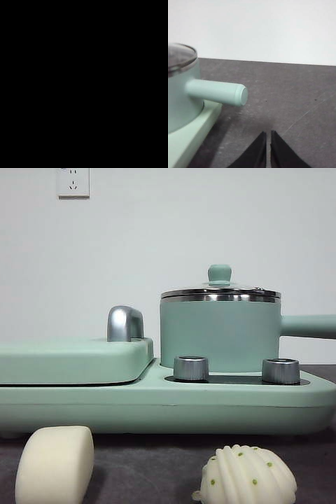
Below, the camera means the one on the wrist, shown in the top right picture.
[request] Tell me the along-axis distance from the gripper's tips to the steamer handle located at x=217, y=92. In centimeters, please. Roughly is fine.
[reply] 12 cm forward.
[request] Sideways, where's the steamer handle located at x=217, y=92 compared to the fingertips, in centimeters? Roughly is fine.
[reply] Maybe 7 cm left.
